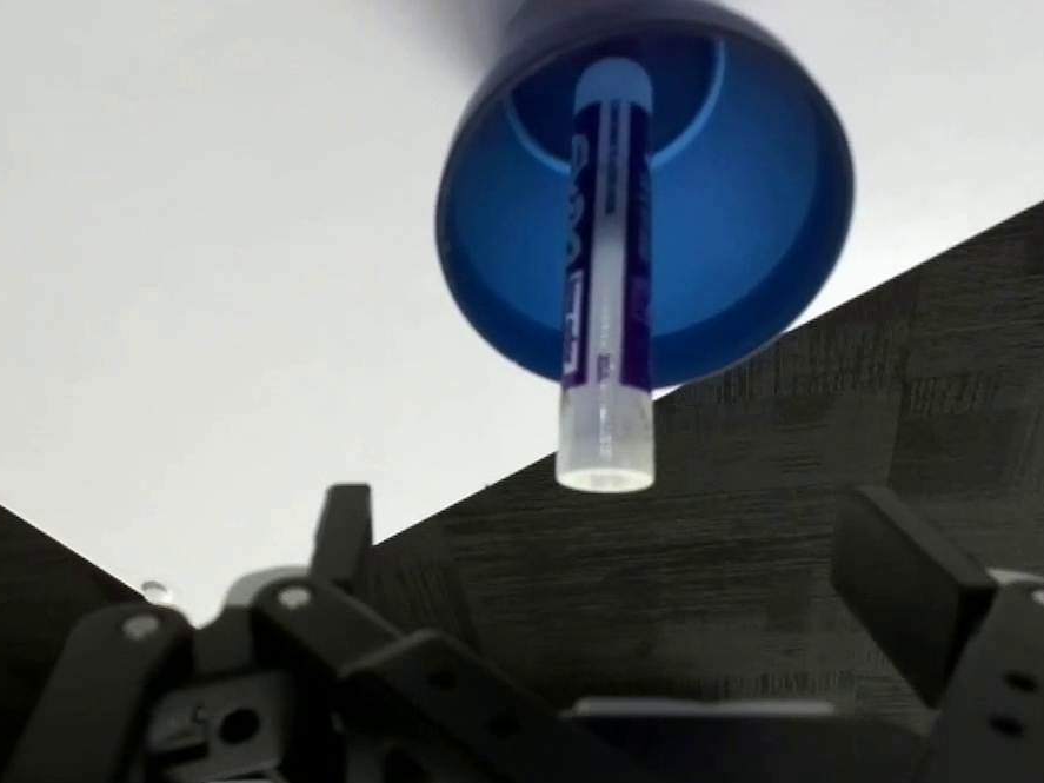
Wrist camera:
For my lab report, what is the width of the marker at pixel (609, 270)?
0.7 inches.
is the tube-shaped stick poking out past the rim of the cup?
Yes, it is.
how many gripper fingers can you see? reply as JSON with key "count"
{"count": 2}
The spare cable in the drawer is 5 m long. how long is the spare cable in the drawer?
The spare cable is 5 m long.
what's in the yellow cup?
The cup is blue, not yellow, and it has a stick with a purple label in it.
